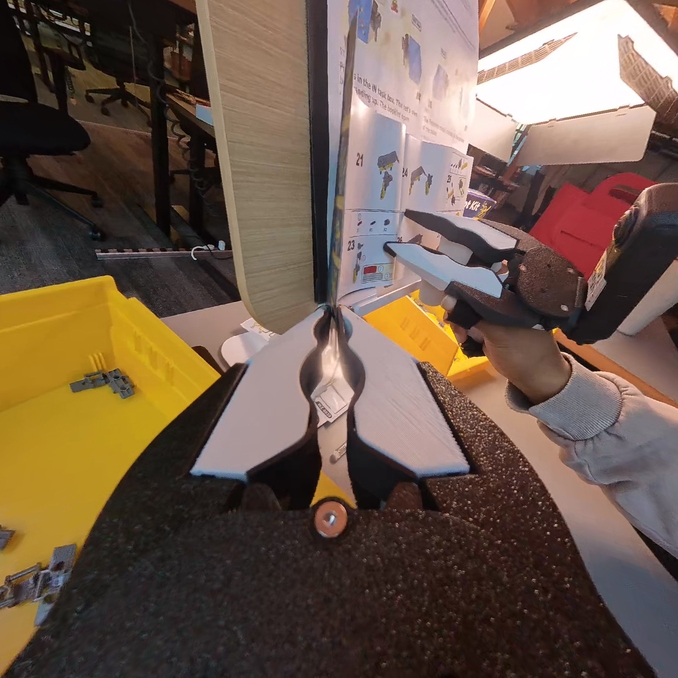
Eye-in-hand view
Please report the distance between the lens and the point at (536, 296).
224 mm
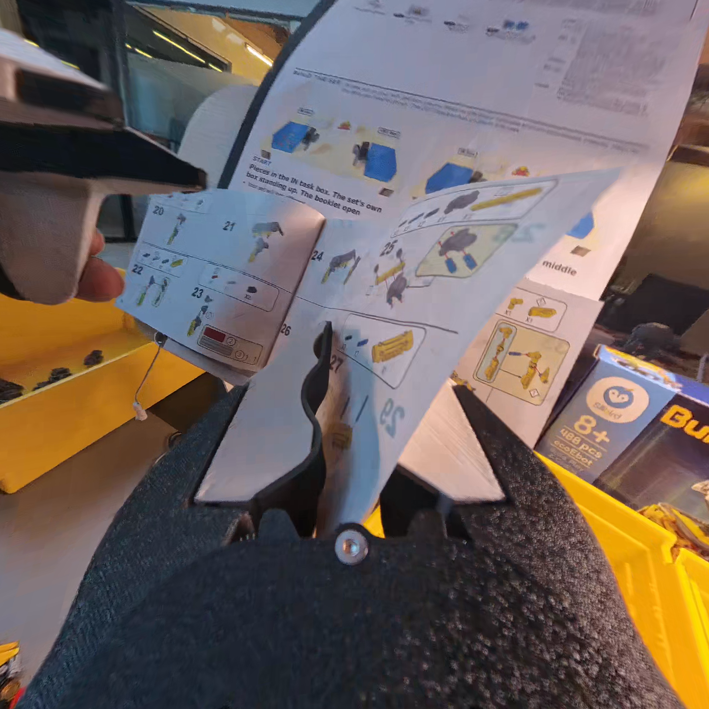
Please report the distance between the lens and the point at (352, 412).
99 mm
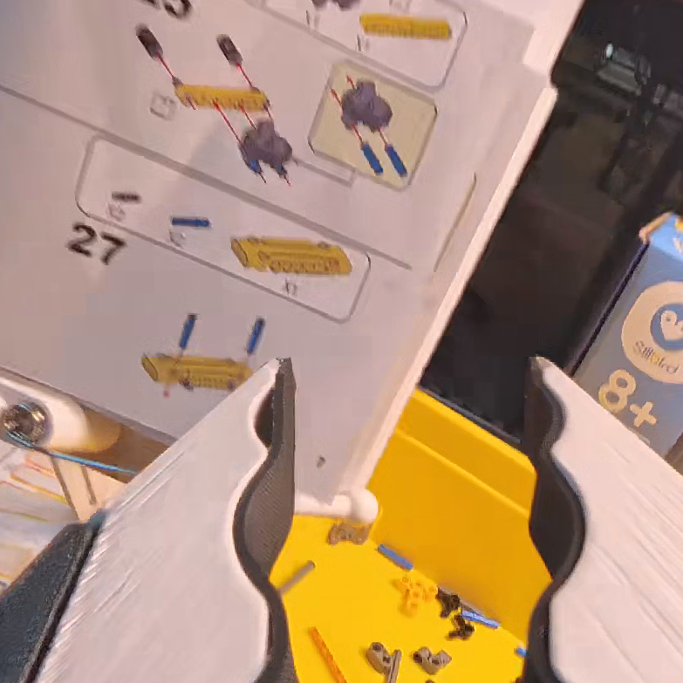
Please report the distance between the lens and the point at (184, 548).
87 mm
